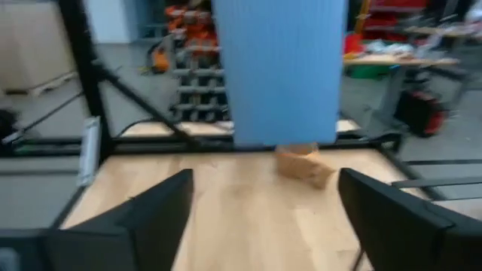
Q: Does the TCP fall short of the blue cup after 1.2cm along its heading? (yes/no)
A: Yes
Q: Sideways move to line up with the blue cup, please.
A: 0.7cm to the right, approximately.
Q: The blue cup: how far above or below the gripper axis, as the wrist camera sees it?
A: 4.5cm up in the tool frame.
